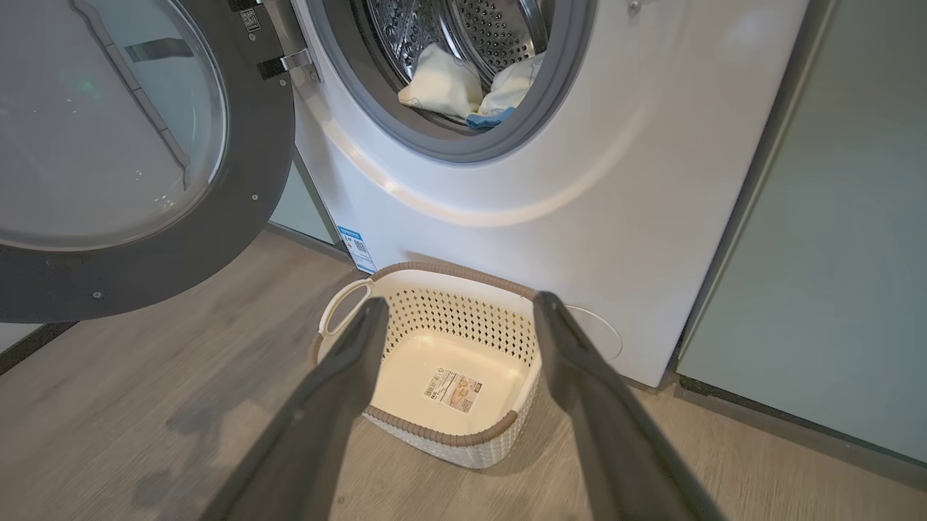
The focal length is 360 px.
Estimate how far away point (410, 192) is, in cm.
51.8
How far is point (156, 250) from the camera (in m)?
0.40
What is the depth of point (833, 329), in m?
0.29
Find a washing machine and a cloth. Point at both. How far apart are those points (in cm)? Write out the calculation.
Washing machine: at (432, 183), depth: about 48.4 cm
Cloth: at (442, 91), depth: about 47.2 cm
Gap across the image: about 12.2 cm
Depth gap = 48.4 - 47.2 = 1.2 cm
Total distance = sqrt(gap across the image^2 + depth gap^2) = sqrt(12.2^2 + 1.2^2) = 12.3 cm
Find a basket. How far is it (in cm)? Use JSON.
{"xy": [461, 357], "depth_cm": 59.1}
